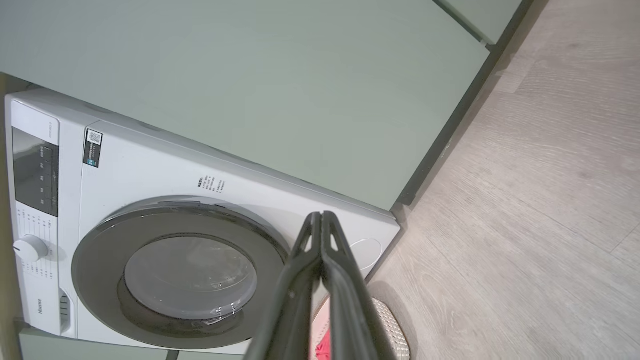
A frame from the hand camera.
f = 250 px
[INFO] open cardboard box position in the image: no open cardboard box in this image
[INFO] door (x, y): x=185, y=272
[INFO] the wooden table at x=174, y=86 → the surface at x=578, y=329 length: not in this picture
